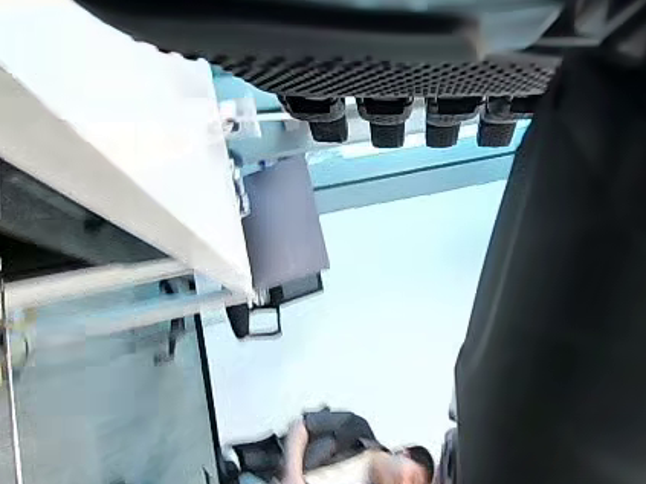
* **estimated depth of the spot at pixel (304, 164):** 133.2 cm.
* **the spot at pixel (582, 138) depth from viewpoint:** 4.9 cm.
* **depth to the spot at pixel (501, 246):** 6.4 cm.
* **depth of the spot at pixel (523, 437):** 6.1 cm.
